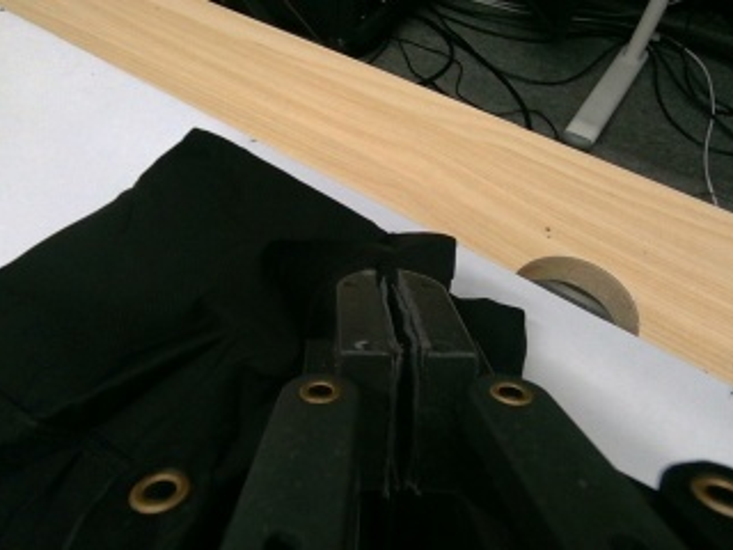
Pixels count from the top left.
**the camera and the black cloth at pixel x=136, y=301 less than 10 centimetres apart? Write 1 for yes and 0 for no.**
0

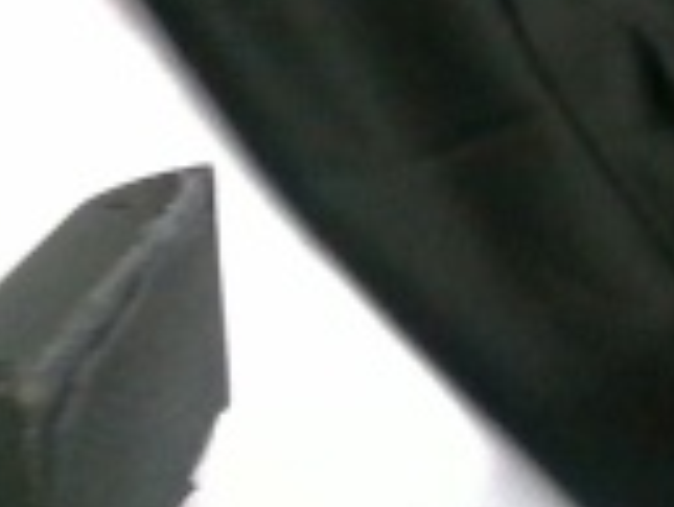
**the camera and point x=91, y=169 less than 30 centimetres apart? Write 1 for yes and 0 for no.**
1

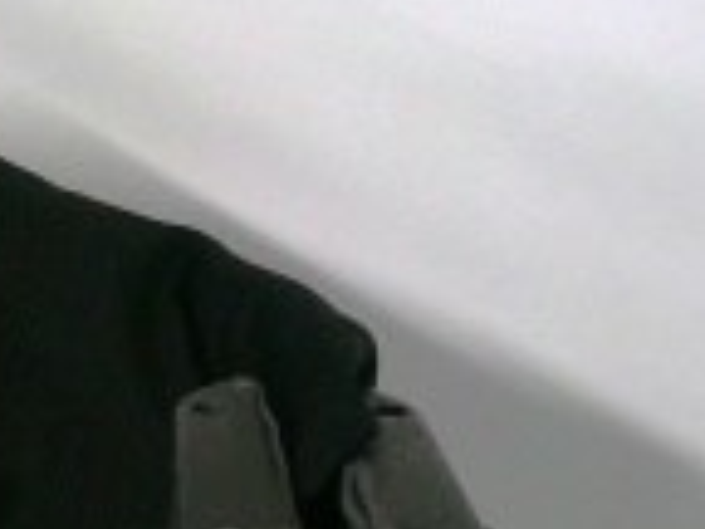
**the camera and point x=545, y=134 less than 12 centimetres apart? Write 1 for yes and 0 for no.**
0

